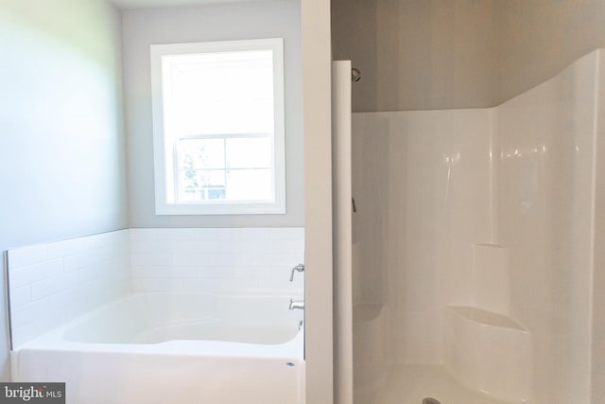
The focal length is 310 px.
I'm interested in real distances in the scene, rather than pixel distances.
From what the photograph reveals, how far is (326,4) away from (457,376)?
6.83 ft

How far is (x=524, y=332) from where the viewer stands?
1619 millimetres

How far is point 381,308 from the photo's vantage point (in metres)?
1.95

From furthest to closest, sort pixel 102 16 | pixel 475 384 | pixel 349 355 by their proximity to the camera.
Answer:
1. pixel 102 16
2. pixel 475 384
3. pixel 349 355

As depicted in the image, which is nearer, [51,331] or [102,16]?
[51,331]

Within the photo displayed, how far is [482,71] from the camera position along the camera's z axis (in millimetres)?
1944

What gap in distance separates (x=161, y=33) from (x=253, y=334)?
244cm

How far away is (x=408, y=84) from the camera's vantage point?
2002mm

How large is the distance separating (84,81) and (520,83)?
2.71 meters

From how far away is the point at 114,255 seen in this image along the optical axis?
2350 mm

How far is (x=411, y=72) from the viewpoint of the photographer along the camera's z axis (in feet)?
6.55

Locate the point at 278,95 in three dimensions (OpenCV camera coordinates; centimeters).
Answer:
(-18, -82, 236)

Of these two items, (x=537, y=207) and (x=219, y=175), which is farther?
(x=219, y=175)

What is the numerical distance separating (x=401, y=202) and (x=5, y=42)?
7.74 ft

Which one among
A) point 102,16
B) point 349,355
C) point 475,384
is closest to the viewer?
point 349,355

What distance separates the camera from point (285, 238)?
2.41m

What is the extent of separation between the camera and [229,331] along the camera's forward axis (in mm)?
2305

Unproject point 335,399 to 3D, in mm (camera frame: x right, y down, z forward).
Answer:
(142, 862, 1347)

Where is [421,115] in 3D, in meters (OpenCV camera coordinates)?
(0.76, -0.55, 1.98)

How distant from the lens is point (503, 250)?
1.83 metres

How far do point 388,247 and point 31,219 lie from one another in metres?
2.09

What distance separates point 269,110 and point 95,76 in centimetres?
126

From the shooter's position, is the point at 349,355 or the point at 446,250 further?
the point at 446,250
